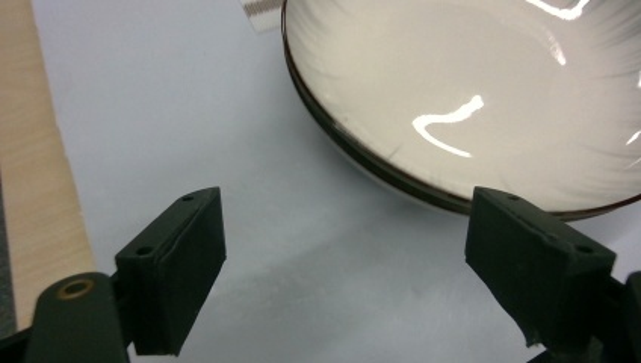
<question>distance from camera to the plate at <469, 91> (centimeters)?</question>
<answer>16.8 cm</answer>
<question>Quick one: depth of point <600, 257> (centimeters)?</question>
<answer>5.9 cm</answer>
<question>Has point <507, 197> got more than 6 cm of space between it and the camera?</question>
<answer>Yes</answer>
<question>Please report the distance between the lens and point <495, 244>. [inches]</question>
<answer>3.2 in</answer>
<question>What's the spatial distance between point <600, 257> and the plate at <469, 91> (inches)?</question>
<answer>5.0 in</answer>
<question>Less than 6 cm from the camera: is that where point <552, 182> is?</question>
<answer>No</answer>
